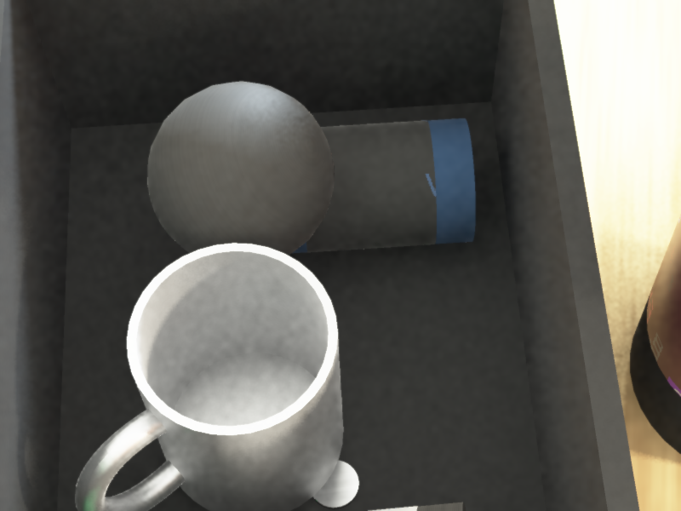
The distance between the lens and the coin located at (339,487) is 0.518 m.
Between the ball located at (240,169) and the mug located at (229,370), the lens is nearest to the ball.
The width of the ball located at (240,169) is 0.065 m.
